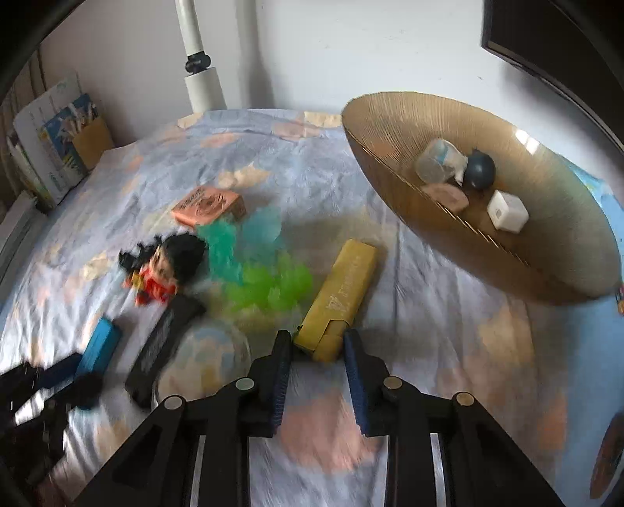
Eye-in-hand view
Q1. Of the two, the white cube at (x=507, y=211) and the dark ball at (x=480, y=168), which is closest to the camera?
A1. the white cube

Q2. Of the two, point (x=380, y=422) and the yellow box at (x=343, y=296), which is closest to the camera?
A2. point (x=380, y=422)

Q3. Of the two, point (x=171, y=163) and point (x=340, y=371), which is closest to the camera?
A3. point (x=340, y=371)

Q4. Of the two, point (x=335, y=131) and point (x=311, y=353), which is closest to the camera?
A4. point (x=311, y=353)

